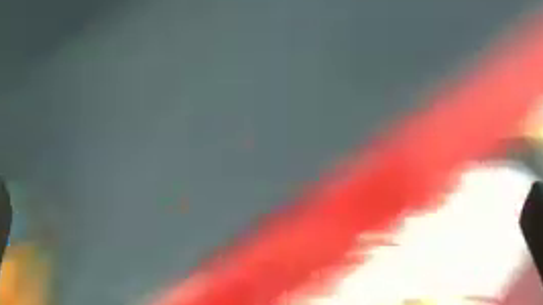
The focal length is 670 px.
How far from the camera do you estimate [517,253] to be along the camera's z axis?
0.654m

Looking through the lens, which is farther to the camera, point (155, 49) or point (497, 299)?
point (497, 299)

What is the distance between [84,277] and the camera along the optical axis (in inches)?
9.57

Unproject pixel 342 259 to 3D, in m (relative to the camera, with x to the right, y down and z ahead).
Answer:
(0.028, 0.043, 0.264)

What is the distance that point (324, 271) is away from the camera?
26.1 centimetres

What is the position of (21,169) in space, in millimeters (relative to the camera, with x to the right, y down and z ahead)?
(-109, 7, 280)

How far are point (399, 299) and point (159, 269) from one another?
1.410 ft

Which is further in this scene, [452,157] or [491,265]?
[491,265]

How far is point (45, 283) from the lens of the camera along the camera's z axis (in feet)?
0.795

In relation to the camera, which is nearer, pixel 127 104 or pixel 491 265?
pixel 127 104

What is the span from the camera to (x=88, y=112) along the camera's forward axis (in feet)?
0.969

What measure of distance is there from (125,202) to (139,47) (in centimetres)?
8.7

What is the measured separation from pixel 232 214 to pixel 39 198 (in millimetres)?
84

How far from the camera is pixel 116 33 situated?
324mm

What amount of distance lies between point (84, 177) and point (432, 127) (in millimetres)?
143

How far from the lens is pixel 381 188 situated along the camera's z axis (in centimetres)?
26.5

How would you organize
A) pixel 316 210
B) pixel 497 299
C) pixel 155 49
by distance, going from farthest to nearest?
pixel 497 299 → pixel 155 49 → pixel 316 210

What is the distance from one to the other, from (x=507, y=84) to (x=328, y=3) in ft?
0.289

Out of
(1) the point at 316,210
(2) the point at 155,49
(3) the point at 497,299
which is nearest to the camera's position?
(1) the point at 316,210

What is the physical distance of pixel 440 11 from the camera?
30.5 cm

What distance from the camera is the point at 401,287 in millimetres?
631

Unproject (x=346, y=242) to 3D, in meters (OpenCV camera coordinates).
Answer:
(0.029, 0.036, 0.262)

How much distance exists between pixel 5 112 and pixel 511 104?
22.3 centimetres
